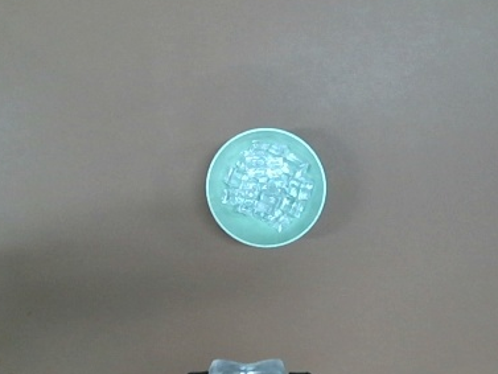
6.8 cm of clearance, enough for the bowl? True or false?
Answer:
False
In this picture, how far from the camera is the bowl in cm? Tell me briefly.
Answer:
The distance between the lens and the bowl is 59.6 cm.
